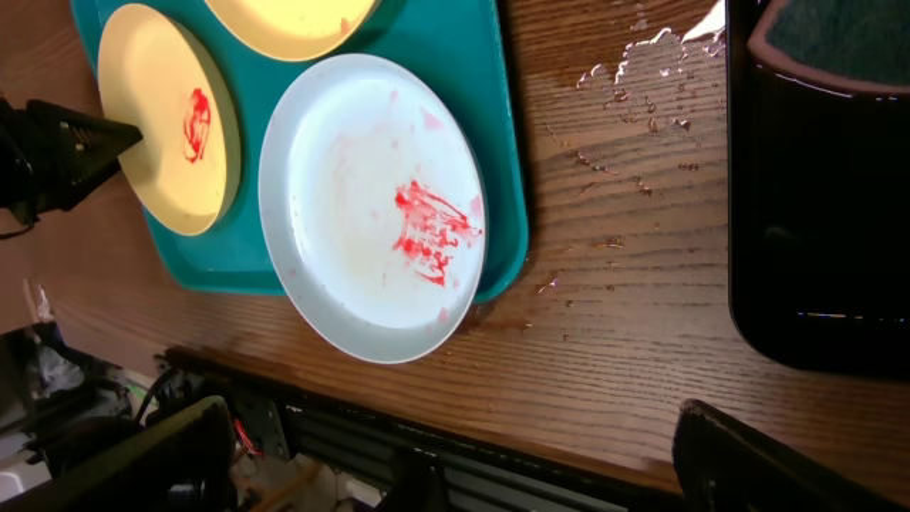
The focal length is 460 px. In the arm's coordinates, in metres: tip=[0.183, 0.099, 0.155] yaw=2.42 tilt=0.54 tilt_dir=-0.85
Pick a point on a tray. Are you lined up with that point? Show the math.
Tray: pixel (437, 36)
Spot straight below the gripper: (623, 224)
Gap right in the image ~ -0.109 m
Gap up in the image ~ 0.088 m
Image right, in the arm's axes = (cos(yaw), sin(yaw)) = (cos(2.42), sin(2.42)) = (-0.751, 0.661)
Image up, in the arm's axes = (-sin(yaw), cos(yaw)) = (-0.661, -0.751)
Move = gap right * image right + gap up * image up = -0.109 * (-0.751, 0.661) + 0.088 * (-0.661, -0.751) = (0.024, -0.138) m
Goal = tip + move = (0.183, 0.099) + (0.024, -0.138) = (0.207, -0.039) m
Distance to move = sqrt(0.024**2 + (-0.138)**2) = 0.140 m
Lined up (within 0.02 m)? 0.140 >= 0.02, so no
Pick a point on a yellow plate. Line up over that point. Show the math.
Yellow plate: pixel (165, 94)
Spot straight below the gripper: (623, 224)
Gap right in the image ~ -0.391 m
Gap up in the image ~ 0.053 m
Image right, in the arm's axes = (cos(yaw), sin(yaw)) = (cos(2.42), sin(2.42)) = (-0.751, 0.661)
Image up, in the arm's axes = (-sin(yaw), cos(yaw)) = (-0.661, -0.751)
Move = gap right * image right + gap up * image up = -0.391 * (-0.751, 0.661) + 0.053 * (-0.661, -0.751) = (0.259, -0.298) m
Goal = tip + move = (0.183, 0.099) + (0.259, -0.298) = (0.442, -0.199) m
Distance to move = sqrt(0.259**2 + (-0.298)**2) = 0.395 m
Lined up to begin with (within 0.02 m)? 0.395 >= 0.02, so no
